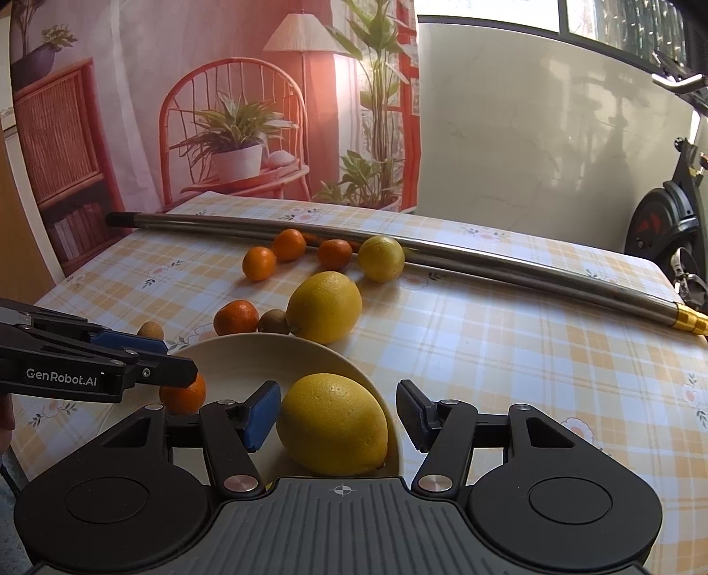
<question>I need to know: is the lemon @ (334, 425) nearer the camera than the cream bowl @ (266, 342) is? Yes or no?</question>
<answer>yes</answer>
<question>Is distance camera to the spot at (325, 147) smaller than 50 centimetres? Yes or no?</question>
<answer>no</answer>
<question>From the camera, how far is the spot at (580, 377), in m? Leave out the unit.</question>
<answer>0.213</answer>
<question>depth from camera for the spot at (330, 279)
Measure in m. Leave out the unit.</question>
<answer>0.252</answer>
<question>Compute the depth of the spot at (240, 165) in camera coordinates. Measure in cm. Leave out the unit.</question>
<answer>77.1</answer>
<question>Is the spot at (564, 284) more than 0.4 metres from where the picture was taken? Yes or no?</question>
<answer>no</answer>
